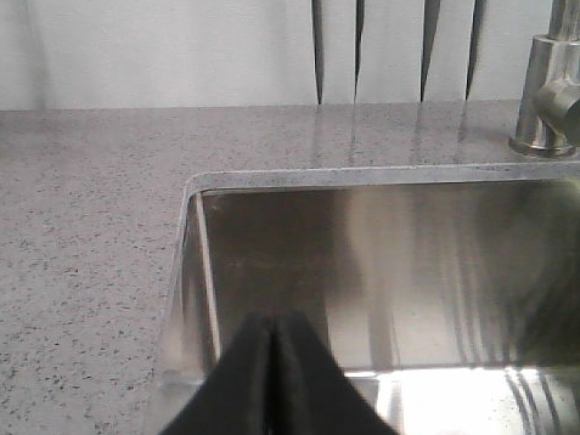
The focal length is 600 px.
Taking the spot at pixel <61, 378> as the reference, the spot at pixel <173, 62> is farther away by 34.8 centimeters.
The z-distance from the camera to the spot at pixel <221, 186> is 47.7 centimeters.
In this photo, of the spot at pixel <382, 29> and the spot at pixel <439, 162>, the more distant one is the spot at pixel <382, 29>.
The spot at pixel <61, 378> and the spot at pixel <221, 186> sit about 23.7 centimeters from each other.
